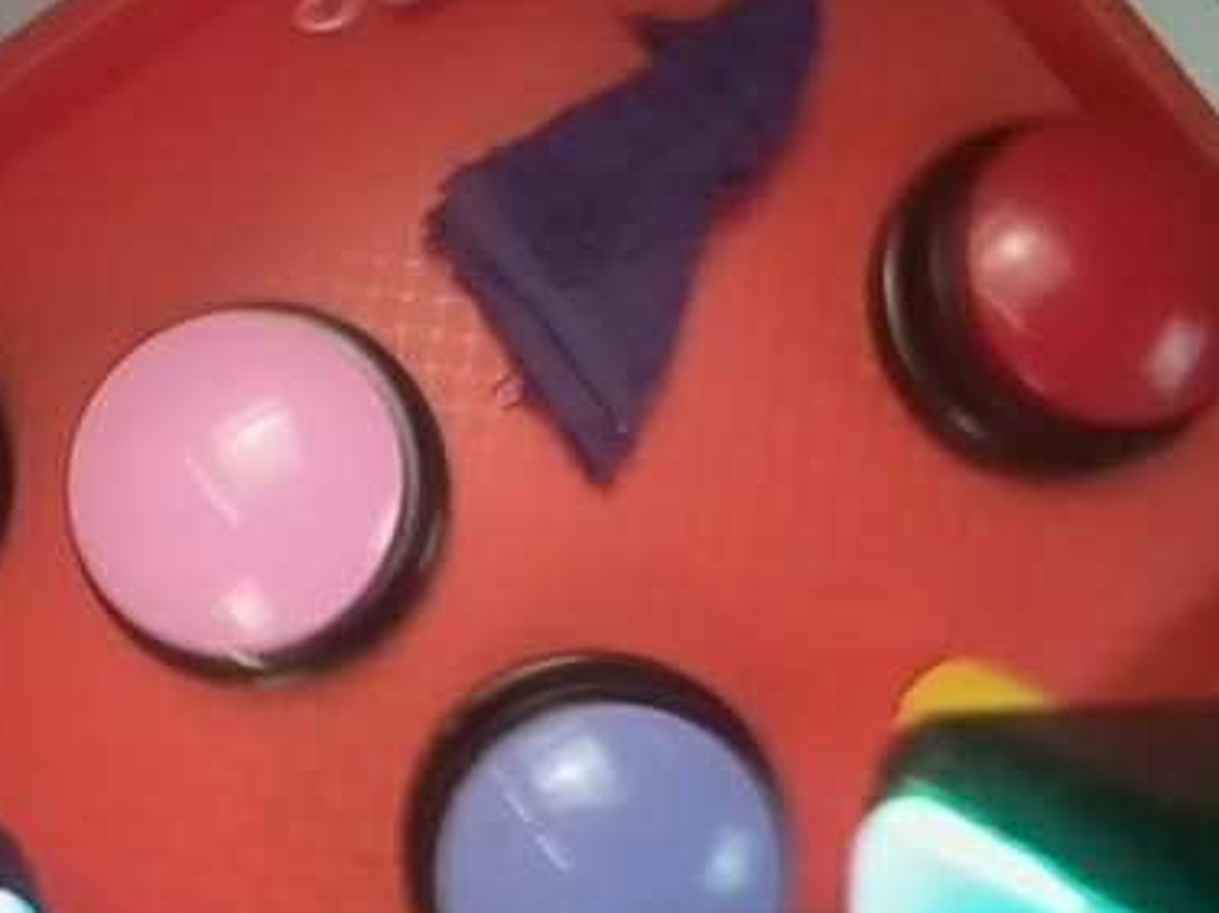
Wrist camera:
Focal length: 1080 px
Question: is the purple button at (606, 849) down or up from the pink button at (258, 466) in the frame
Answer: down

Question: Moving the pink button at (258, 466) horizontally to reach the purple button at (606, 849): right or left?
Answer: right

Question: Is the pink button at (258, 466) narrow enough for a parallel gripper with a 2 inches stroke? Reply YES or NO.
Answer: NO

